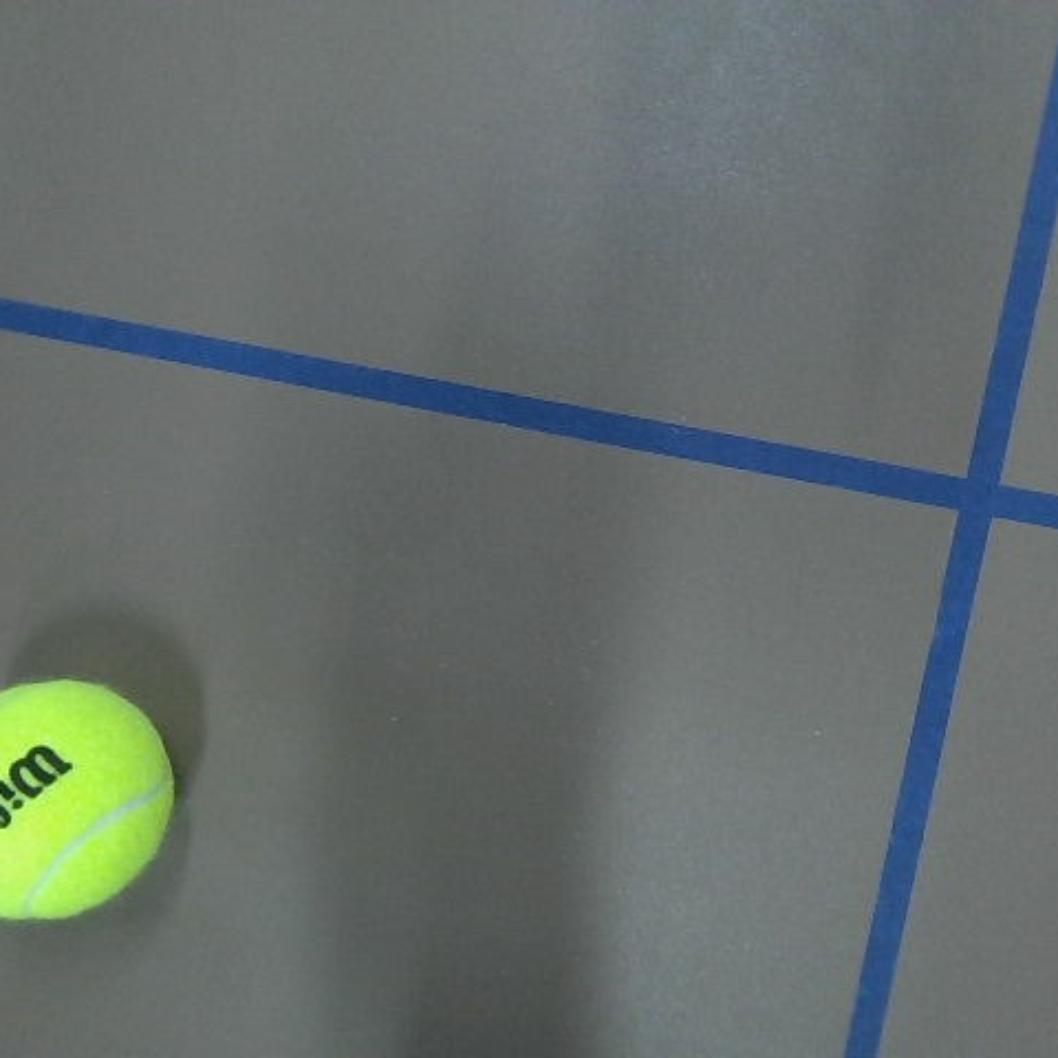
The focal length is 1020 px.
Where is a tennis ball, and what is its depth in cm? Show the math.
Location: (45, 794)
Edge pixels: (44, 684), (44, 918)
Apparent span = 918 - 684 = 234 px
Physical span ≈ 6.5 cm
Distance = focal length * physical span / apparent span = 1020 * 6.5 / 234 = 28.3 cm
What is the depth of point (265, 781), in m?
0.334
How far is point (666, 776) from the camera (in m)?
0.324
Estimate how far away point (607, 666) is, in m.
0.325
